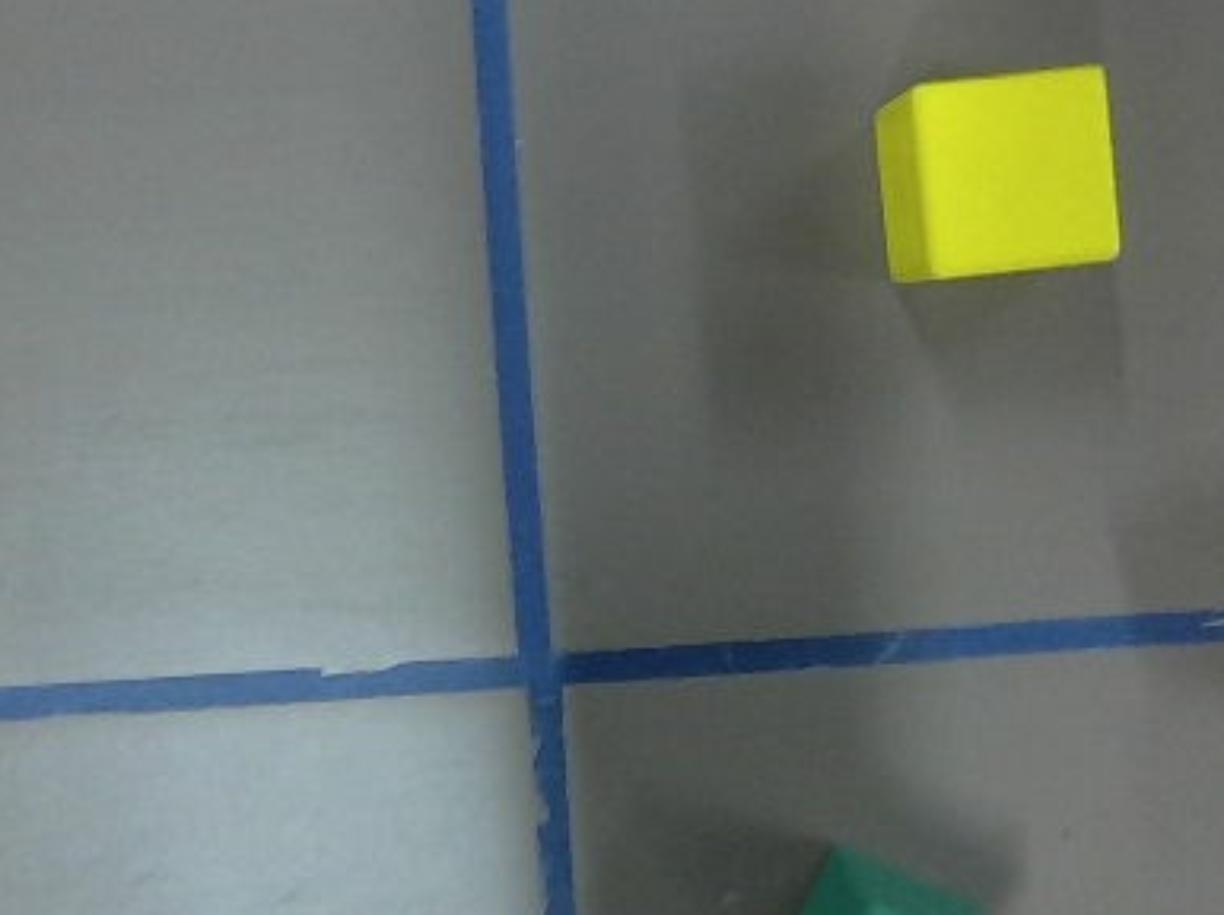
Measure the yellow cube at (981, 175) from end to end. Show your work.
Physical size ≈ 6.2 cm
Opposite edges: (881, 185), (1112, 162)
Size in pixels = √((1112 - 881)² + (185 - 162)²) = 232 px
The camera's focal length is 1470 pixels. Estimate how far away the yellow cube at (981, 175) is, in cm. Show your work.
Distance from the camera = focal length × physical size / size in pixels = 1470 × 6.2 / 232 = 39.3 cm
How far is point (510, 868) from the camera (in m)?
0.44
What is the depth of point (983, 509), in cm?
43.6
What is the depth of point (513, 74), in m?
0.42
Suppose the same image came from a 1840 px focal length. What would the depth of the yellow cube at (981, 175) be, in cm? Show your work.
Distance from the camera = focal length × physical size / size in pixels = 1840 × 6.2 / 232 = 49.2 cm
